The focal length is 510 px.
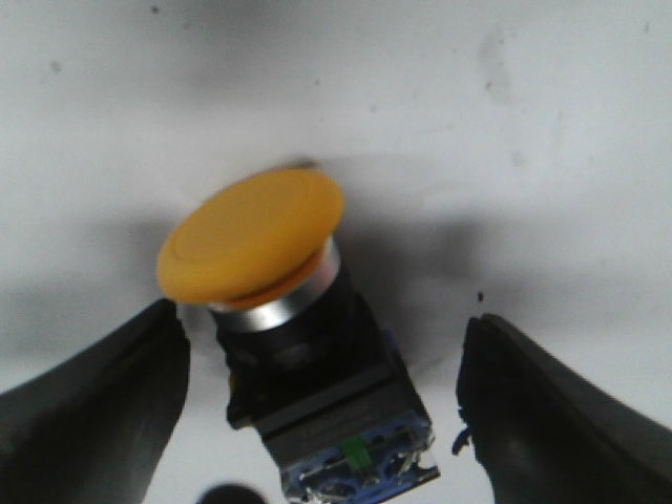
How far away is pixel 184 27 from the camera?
0.332 feet

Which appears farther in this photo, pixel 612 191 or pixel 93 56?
pixel 612 191

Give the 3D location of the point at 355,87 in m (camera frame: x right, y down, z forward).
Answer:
(0.004, -0.030, 0.111)

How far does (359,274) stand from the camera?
0.13 meters

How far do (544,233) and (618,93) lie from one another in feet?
0.12

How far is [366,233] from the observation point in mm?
124

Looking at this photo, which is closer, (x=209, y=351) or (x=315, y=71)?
(x=315, y=71)

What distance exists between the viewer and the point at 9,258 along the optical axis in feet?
0.37

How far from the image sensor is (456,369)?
14.5 cm

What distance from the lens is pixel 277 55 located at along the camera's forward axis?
10.6cm

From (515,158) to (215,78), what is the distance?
0.07 meters

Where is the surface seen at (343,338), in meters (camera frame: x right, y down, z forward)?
(0.001, 0.022, 0.104)

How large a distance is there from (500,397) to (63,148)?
99mm

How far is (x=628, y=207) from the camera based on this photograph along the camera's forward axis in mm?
134

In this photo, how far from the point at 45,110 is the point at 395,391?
0.296ft

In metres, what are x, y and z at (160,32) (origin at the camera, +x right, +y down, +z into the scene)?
(-0.034, -0.038, 0.101)

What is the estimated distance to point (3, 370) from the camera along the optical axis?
0.394ft

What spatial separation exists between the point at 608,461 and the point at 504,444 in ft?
0.10

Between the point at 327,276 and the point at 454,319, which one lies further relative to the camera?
the point at 454,319

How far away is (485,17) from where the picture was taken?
0.11 meters

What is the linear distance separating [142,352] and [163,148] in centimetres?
4.3
